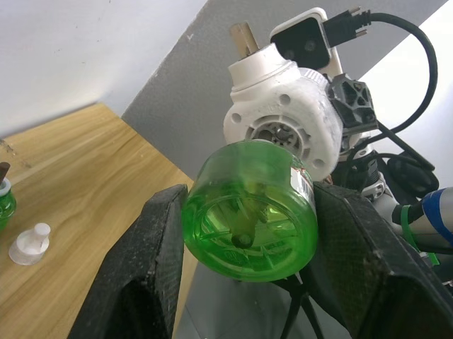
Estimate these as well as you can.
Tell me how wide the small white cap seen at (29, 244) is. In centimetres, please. 2.7
